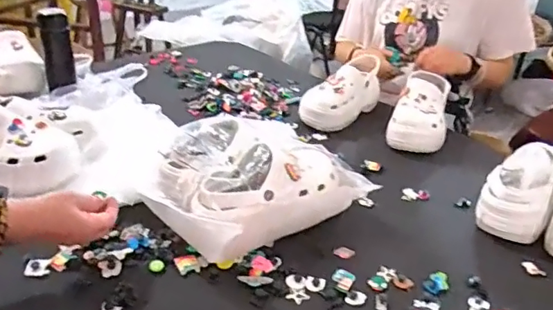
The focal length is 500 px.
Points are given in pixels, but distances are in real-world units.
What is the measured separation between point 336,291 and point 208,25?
192.4 cm

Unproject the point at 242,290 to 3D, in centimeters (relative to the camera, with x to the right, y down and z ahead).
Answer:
(-4.4, 17.3, 63.9)

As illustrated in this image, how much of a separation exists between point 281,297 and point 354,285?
9.9 cm

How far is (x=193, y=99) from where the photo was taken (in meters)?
1.167

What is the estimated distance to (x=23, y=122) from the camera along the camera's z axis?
2.641 ft

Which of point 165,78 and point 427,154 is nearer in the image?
point 427,154

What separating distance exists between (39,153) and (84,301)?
292 mm

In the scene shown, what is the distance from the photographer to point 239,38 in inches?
89.86

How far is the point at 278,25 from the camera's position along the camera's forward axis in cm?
228.7

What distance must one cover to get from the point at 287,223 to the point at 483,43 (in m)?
0.903

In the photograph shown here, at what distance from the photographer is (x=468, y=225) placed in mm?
793

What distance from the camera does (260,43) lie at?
2.216 metres

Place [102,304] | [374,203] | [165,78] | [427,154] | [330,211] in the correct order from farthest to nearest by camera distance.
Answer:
1. [165,78]
2. [427,154]
3. [374,203]
4. [330,211]
5. [102,304]

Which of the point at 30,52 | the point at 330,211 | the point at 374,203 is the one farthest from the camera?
the point at 30,52

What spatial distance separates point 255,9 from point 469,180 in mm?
1730

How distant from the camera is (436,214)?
82.0 cm

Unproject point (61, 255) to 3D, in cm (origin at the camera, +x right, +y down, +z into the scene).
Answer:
(-28.8, 13.5, 67.2)

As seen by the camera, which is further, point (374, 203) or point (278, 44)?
point (278, 44)

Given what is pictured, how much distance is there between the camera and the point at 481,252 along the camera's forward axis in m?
0.736

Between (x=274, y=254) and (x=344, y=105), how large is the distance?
0.471 m

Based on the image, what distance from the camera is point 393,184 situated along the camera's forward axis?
89.5cm

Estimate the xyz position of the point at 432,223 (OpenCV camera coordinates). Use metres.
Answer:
(0.249, 0.110, 0.800)

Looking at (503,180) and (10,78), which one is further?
(10,78)
